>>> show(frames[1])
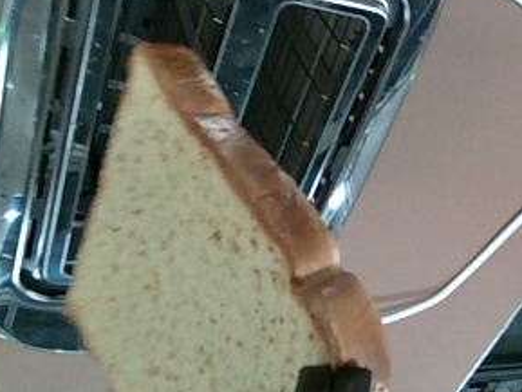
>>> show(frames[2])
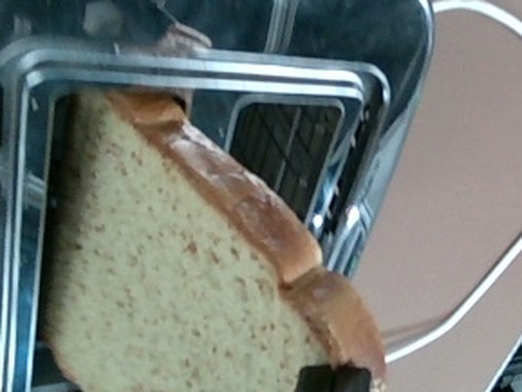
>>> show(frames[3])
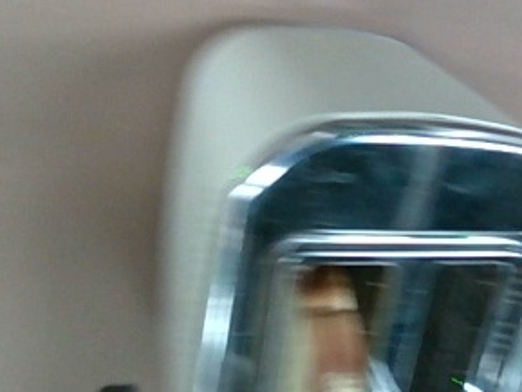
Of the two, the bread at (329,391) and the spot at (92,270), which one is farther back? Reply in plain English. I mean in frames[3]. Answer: For the bread at (329,391) versus the spot at (92,270), the deeper object is the spot at (92,270).
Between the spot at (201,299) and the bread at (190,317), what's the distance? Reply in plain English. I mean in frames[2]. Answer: The distance from the spot at (201,299) to the bread at (190,317) is 0.8 cm.
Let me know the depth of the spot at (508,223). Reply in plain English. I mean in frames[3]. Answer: The spot at (508,223) sits 27.1 cm from the camera.
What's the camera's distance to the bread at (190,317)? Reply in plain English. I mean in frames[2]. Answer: The z-distance from the camera to the bread at (190,317) is 19.5 cm.
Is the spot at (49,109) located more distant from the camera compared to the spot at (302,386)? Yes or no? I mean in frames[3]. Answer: Yes.
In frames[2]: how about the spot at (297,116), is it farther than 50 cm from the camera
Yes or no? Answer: No.
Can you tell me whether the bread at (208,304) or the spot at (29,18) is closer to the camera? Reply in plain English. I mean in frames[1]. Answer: Between the bread at (208,304) and the spot at (29,18), the lens is nearest to the bread at (208,304).
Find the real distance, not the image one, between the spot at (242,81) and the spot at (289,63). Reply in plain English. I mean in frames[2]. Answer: The 3D distance between the spot at (242,81) and the spot at (289,63) comes to 1.5 cm.
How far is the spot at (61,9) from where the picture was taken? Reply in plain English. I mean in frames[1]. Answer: The camera depth at the spot at (61,9) is 22.8 cm.
